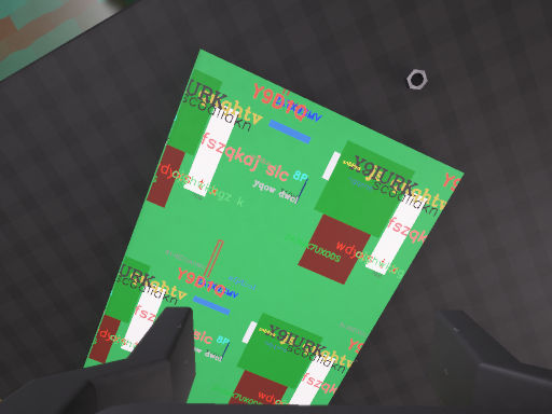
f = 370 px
Looking through the camera, the nut seen at (422, 78) is about 0.195 m away.
Of the point at (297, 4) and the point at (376, 317), the one with the larger depth is the point at (376, 317).
The vector from the nut seen at (422, 78) to the book seen at (271, 238) has a length of 0.120 m.
Relative to the camera, the book seen at (271, 238) sits at a depth of 0.211 m.
The camera's distance to the point at (248, 27) comes out to 0.194 m.
The actual distance between the point at (376, 317) and the point at (248, 27) is close to 0.181 m.
The estimated depth of the point at (73, 43) from the camera is 0.198 m.
